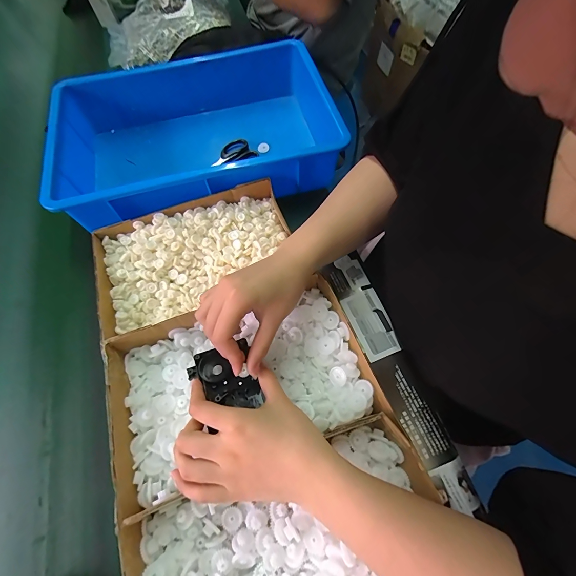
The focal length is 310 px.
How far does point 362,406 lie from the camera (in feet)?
1.020

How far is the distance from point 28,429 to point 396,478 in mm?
411

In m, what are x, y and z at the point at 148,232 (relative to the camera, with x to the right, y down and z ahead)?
(-0.190, -0.075, 0.420)

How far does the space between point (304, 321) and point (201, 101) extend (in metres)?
0.448

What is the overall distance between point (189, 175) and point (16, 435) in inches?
14.60

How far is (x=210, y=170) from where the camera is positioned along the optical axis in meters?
0.406

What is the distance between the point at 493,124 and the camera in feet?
1.430

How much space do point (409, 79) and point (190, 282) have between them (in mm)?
1192

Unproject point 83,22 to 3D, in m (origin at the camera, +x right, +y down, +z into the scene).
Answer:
(-0.476, -0.619, 0.721)

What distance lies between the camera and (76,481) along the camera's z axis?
339 millimetres

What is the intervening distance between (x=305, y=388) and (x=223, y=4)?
0.794 metres

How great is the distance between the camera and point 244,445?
261 mm

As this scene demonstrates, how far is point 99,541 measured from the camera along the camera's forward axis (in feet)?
1.057

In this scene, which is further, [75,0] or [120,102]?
[75,0]

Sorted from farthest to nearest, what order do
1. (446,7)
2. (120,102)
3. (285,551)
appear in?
1. (446,7)
2. (120,102)
3. (285,551)

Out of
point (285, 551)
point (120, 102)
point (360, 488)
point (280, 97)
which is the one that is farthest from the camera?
point (280, 97)

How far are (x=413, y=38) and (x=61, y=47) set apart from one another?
3.549 feet

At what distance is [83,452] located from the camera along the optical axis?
1.150 feet

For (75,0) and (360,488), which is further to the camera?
(75,0)

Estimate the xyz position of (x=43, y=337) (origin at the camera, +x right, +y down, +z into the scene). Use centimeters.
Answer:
(-32.8, 6.7, 41.4)

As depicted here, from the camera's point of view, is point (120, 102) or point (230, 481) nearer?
point (230, 481)

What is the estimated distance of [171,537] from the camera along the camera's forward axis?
292 mm

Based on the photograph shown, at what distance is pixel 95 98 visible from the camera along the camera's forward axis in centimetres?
50.2
